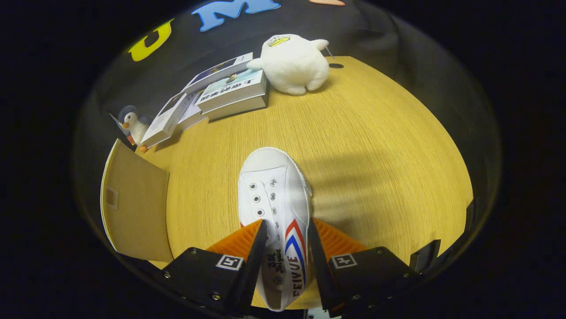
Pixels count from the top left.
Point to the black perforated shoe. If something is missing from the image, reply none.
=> none
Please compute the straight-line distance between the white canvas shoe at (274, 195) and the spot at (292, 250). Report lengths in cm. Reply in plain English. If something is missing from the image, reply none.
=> roughly 7.1 centimetres
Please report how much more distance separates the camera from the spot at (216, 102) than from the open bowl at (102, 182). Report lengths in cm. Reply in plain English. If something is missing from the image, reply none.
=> none
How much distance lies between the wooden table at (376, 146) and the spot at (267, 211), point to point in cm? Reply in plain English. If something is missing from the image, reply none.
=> Roughly 19.9 centimetres.
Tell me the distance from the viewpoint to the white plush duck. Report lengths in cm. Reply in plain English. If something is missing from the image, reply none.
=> The white plush duck sits about 22.9 centimetres away.
